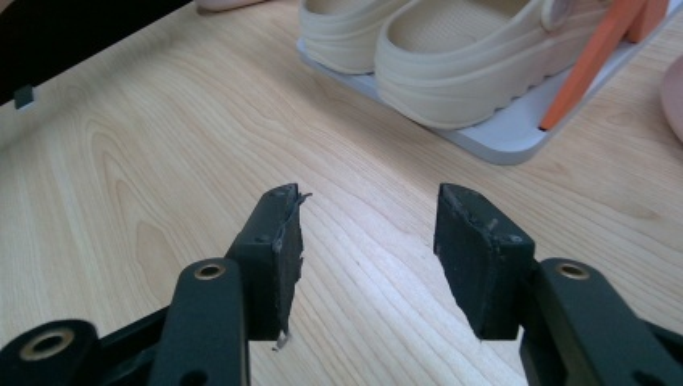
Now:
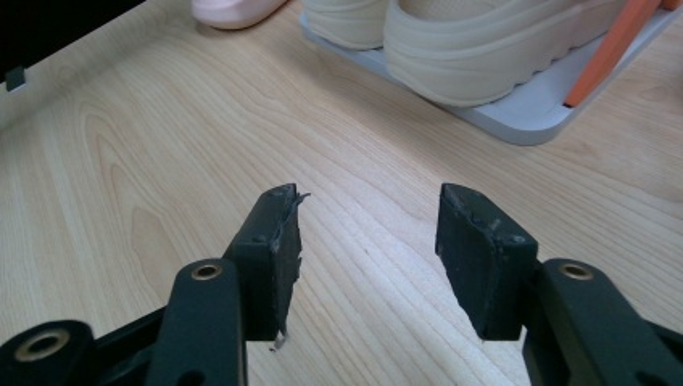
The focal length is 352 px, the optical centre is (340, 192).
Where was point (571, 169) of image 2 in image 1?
[546, 187]
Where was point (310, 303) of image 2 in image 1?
[304, 311]
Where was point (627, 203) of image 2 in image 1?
[596, 218]
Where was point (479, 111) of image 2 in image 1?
[462, 134]
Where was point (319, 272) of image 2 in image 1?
[314, 282]
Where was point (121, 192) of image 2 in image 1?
[126, 206]
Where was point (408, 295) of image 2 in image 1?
[396, 303]
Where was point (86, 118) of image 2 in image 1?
[92, 135]
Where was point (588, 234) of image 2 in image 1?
[561, 246]
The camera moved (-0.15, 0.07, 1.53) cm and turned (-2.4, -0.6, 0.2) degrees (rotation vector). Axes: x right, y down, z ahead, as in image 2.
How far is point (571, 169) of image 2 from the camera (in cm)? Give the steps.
In image 1: (546, 187)
Lens distortion: small
With the camera's turn undone = (546, 187) rotated by (2.4, 0.6, -0.2) degrees = (551, 171)
Shift in x = 551 - 571 = -20 px
Pixels from centre = 551 - 340 = 211 px
Depth = (focal length × move right - pixels from centre × move ahead) / shift = (352 × (-0.15) - 211 × 1.53) / (-20) = (-52.8 - 322.83) / (-20) = -375.63 / (-20) = 18.8 cm
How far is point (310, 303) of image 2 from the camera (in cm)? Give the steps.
In image 1: (304, 311)
Lens distortion: small
With the camera's turn undone = (304, 311) rotated by (2.4, 0.6, -0.2) degrees = (309, 295)
Shift in y = 295 - 303 = -8 px, too small to triangulate
Depth ≈ 18.0 cm
